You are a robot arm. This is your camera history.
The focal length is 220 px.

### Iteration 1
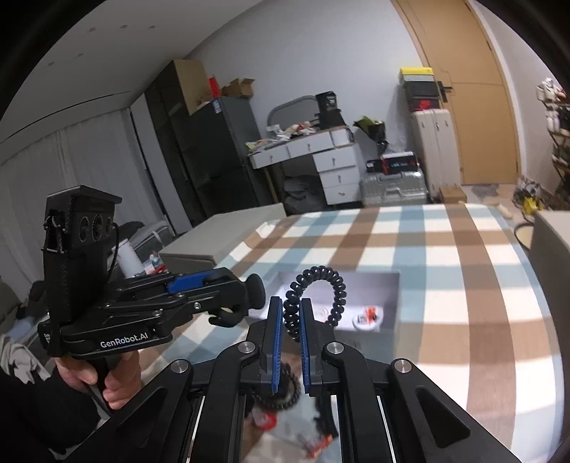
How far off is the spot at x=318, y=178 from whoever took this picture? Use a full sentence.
The distance between the lens and the spot at x=318, y=178 is 6.8 feet.

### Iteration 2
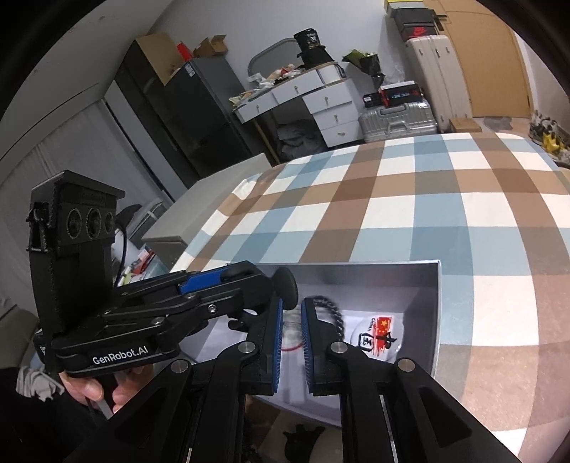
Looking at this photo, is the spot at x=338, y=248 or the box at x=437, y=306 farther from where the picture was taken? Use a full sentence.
Checking the spot at x=338, y=248 against the box at x=437, y=306, the farther from the camera turns out to be the spot at x=338, y=248.
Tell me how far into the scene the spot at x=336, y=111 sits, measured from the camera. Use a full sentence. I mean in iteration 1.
The range from the camera to the spot at x=336, y=111 is 4.9 feet.
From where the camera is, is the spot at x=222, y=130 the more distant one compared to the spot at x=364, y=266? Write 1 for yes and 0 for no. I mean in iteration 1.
1
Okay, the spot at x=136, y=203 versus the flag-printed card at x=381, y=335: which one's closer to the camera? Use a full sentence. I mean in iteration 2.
Of the flag-printed card at x=381, y=335 and the spot at x=136, y=203, the one nearer the lens is the flag-printed card at x=381, y=335.
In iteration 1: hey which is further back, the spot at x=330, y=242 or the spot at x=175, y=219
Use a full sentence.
Of the spot at x=330, y=242 and the spot at x=175, y=219, the more remote from the camera is the spot at x=175, y=219.
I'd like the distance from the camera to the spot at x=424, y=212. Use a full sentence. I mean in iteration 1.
The spot at x=424, y=212 is at a depth of 1.6 feet.
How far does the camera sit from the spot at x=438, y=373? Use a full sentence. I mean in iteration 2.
Looking through the camera, the spot at x=438, y=373 is about 0.3 feet away.
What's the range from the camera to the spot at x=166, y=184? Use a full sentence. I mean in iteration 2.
Along the camera's viewing axis, the spot at x=166, y=184 is 8.9 feet out.
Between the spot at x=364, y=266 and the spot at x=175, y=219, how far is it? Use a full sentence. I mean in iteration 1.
A straight line from the spot at x=175, y=219 to the spot at x=364, y=266 would be 10.5 feet long.
